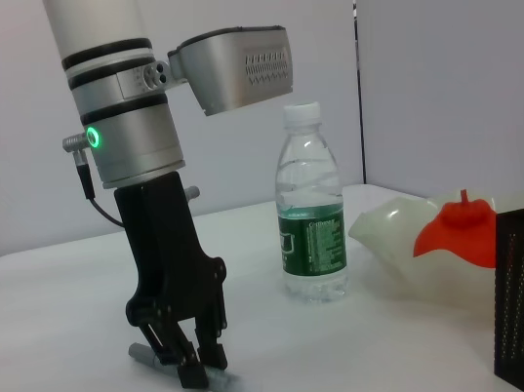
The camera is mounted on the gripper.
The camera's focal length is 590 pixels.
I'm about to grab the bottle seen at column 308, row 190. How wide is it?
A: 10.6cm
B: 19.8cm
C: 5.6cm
C
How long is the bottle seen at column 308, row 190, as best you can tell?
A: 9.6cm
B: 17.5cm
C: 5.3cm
B
